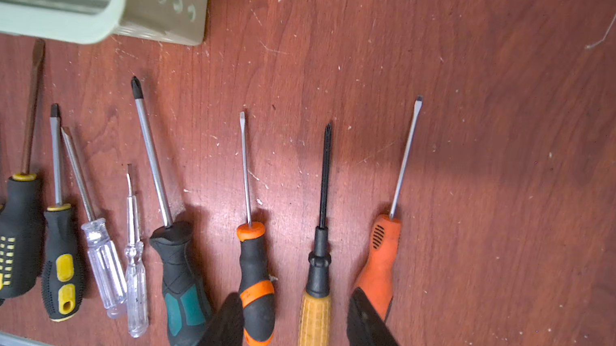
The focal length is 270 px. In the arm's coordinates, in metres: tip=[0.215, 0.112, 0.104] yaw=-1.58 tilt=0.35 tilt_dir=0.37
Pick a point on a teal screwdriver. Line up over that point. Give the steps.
Teal screwdriver: at (188, 306)
Where the gripper would land: (320, 215)
Error right in the image ≈ -0.090 m
Error up in the image ≈ -0.061 m
Image right, in the arm's axes = (cos(yaw), sin(yaw)) = (cos(-1.58), sin(-1.58)) = (-0.009, -1.000)
Image up, in the arm's axes = (-sin(yaw), cos(yaw)) = (1.000, -0.009)
Move = error right × image right + error up × image up = -0.090 × (-0.009, -1.000) + (-0.061) × (1.000, -0.009) = (-0.060, 0.091) m
New position = tip + move = (0.215, 0.112) + (-0.060, 0.091) = (0.155, 0.203) m
Distance to move = √((-0.060)² + 0.091²) = 0.109 m
Lined up before moving (within 0.02 m)? 0.109 ≥ 0.02, so no
